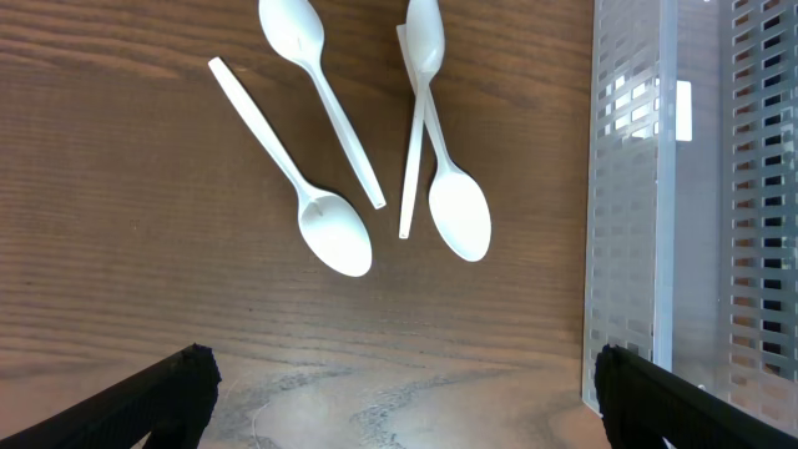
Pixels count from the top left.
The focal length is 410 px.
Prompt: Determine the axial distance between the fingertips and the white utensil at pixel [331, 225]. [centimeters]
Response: about 15.9cm

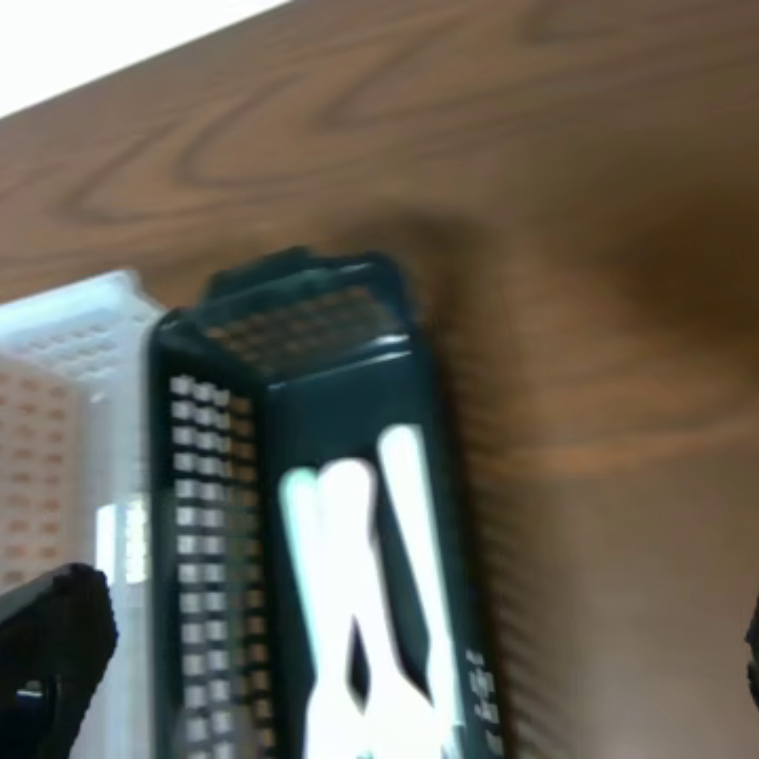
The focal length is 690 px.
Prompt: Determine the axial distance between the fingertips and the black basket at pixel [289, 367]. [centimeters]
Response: about 25.4cm

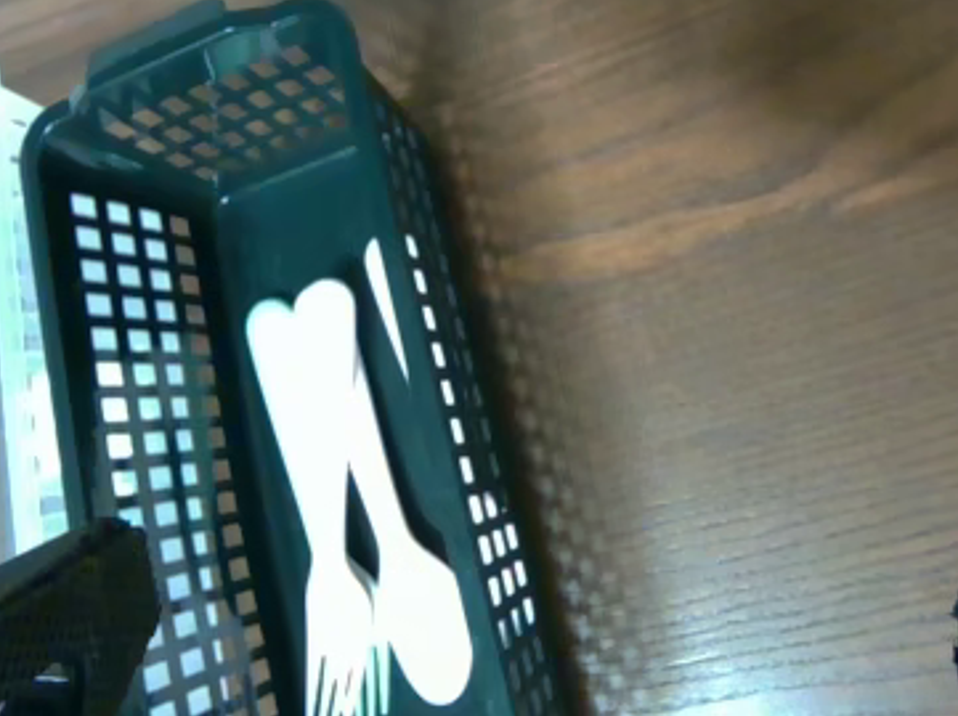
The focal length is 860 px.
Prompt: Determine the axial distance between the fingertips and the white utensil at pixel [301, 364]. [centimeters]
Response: about 21.0cm

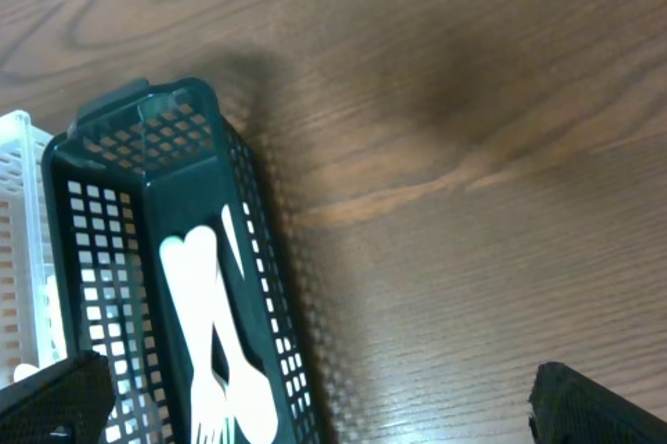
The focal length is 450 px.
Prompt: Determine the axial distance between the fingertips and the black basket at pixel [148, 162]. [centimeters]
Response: about 24.7cm

